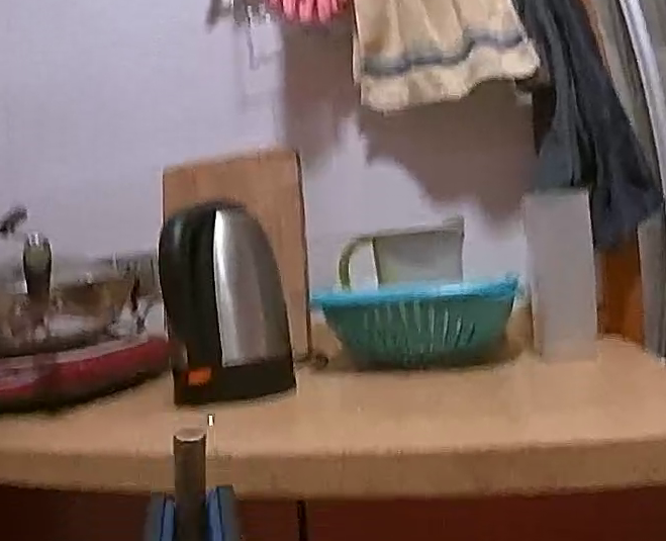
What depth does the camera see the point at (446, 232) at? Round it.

around 85 cm

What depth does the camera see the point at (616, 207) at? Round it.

around 88 cm

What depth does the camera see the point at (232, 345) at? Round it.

around 67 cm

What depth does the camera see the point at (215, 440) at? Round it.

around 53 cm

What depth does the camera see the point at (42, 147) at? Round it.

around 116 cm

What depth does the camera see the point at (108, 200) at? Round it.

around 114 cm

